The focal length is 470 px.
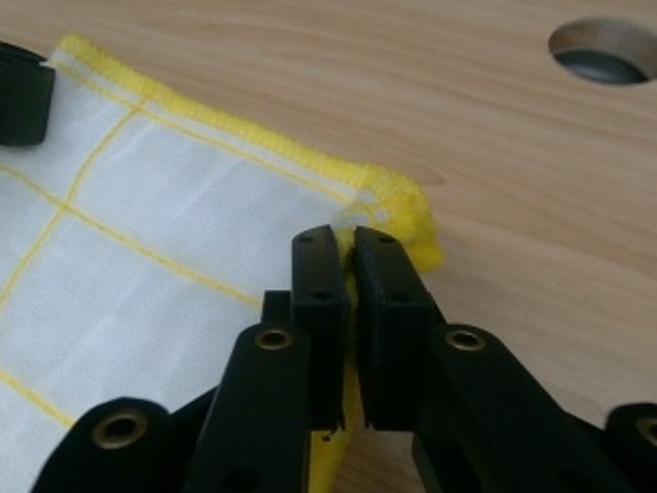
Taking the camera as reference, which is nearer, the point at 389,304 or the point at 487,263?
the point at 389,304

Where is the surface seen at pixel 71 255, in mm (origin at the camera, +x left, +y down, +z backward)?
(63, 2, -109)

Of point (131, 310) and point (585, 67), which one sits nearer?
point (131, 310)

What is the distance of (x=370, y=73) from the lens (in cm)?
21.5

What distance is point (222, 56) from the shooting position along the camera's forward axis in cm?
22.7

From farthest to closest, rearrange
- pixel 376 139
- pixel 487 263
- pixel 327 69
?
1. pixel 327 69
2. pixel 376 139
3. pixel 487 263

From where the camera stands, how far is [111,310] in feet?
0.330

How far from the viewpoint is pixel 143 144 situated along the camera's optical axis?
119 mm

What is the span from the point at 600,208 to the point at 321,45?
0.144 meters

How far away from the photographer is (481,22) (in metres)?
0.232

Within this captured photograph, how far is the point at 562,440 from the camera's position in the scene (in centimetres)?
5.3

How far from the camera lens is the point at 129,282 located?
0.337ft

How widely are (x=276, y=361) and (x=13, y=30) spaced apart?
0.958 ft

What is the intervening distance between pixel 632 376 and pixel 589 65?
157 millimetres

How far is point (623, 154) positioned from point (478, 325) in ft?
0.309

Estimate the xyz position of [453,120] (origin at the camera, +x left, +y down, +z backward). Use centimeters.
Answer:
(-5.1, -5.2, -19.5)

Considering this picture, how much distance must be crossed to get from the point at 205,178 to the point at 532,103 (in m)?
0.150

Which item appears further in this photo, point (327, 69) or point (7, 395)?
point (327, 69)

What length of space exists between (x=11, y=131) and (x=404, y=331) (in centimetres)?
11.0

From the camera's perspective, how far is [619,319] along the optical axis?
145 mm

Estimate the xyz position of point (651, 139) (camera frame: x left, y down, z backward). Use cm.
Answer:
(-12.2, -4.1, -18.4)

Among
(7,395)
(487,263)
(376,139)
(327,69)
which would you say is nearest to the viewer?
(7,395)

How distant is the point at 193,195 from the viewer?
10.9 centimetres
